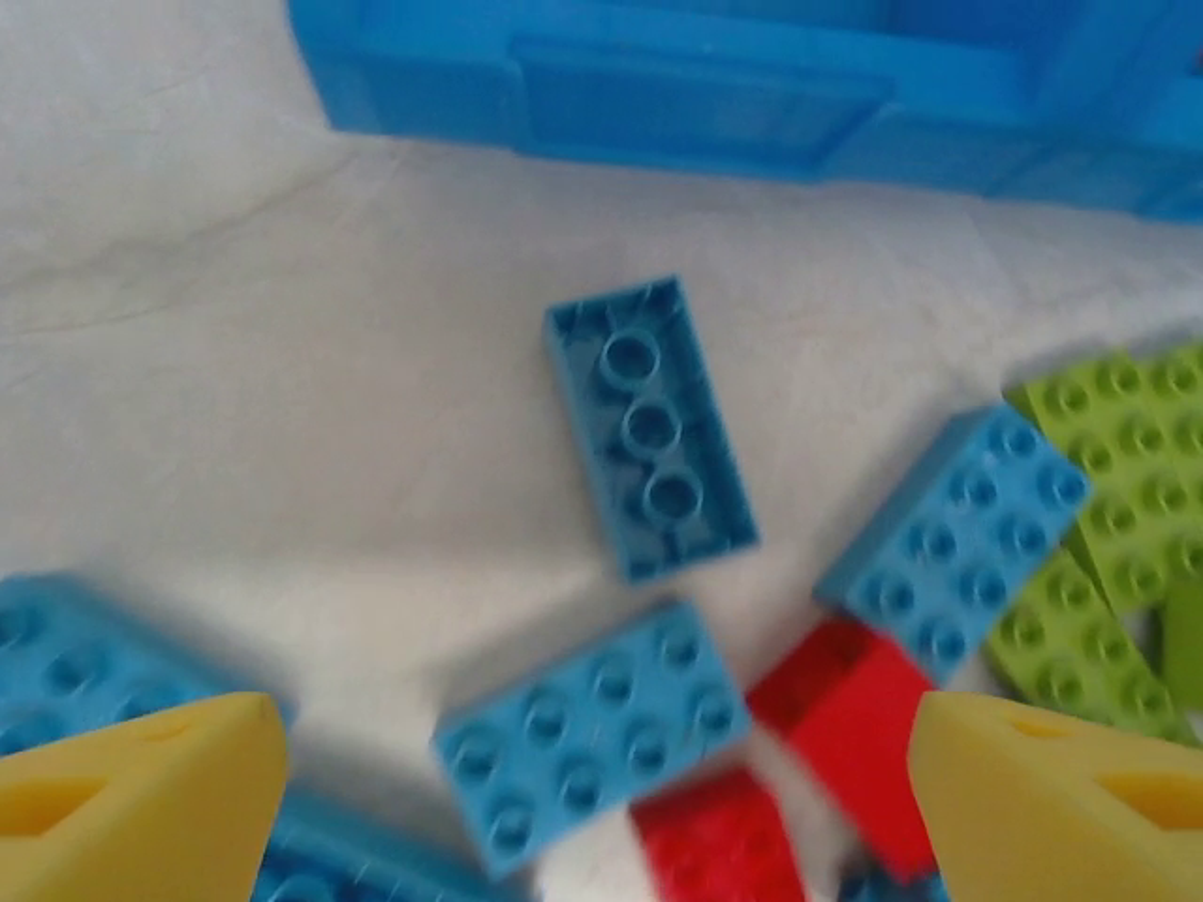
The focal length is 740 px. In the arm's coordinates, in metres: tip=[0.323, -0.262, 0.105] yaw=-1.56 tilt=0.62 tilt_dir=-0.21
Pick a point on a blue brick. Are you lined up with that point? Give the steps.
Blue brick: pixel (670, 498)
Going straight down, the gripper lands at: (546, 664)
Offset right in the picture ~ 0.027 m
Offset up in the picture ~ 0.036 m
Picture right, in the arm's axes = (cos(yaw), sin(yaw)) = (cos(-1.56), sin(-1.56)) = (0.011, -1.000)
Picture up, in the arm's axes = (-sin(yaw), cos(yaw)) = (1.000, 0.011)
Move = offset right * picture right + offset up * picture up = 0.027 * (0.011, -1.000) + 0.036 * (1.000, 0.011) = (0.036, -0.027) m
Target = tip + move = (0.323, -0.262) + (0.036, -0.027) = (0.359, -0.289) m
Length of the move = sqrt(0.036**2 + (-0.027)**2) = 0.045 m
Lined up (within 0.02 m)? 0.045 >= 0.02, so no
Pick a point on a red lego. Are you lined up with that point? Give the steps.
Red lego: pixel (841, 696)
Going straight down, the gripper lands at: (546, 664)
Offset right in the picture ~ 0.060 m
Offset up in the picture ~ -0.007 m
Picture right, in the arm's axes = (cos(yaw), sin(yaw)) = (cos(-1.56), sin(-1.56)) = (0.011, -1.000)
Picture up, in the arm's axes = (-sin(yaw), cos(yaw)) = (1.000, 0.011)
Move = offset right * picture right + offset up * picture up = 0.060 * (0.011, -1.000) + (-0.007) * (1.000, 0.011) = (-0.006, -0.060) m
Target = tip + move = (0.323, -0.262) + (-0.006, -0.060) = (0.317, -0.322) m
Length of the move = sqrt((-0.006)**2 + (-0.060)**2) = 0.060 m
Lined up (within 0.02 m)? 0.060 >= 0.02, so no
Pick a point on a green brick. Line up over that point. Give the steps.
Green brick: pixel (1138, 534)
Going straight down, the gripper lands at: (546, 664)
Offset right in the picture ~ 0.152 m
Offset up in the picture ~ 0.027 m
Picture right, in the arm's axes = (cos(yaw), sin(yaw)) = (cos(-1.56), sin(-1.56)) = (0.011, -1.000)
Picture up, in the arm's axes = (-sin(yaw), cos(yaw)) = (1.000, 0.011)
Move = offset right * picture right + offset up * picture up = 0.152 * (0.011, -1.000) + 0.027 * (1.000, 0.011) = (0.029, -0.152) m
Target = tip + move = (0.323, -0.262) + (0.029, -0.152) = (0.352, -0.414) m
Length of the move = sqrt(0.029**2 + (-0.152)**2) = 0.155 m
Already lined up (within 0.02 m)? 0.155 >= 0.02, so no
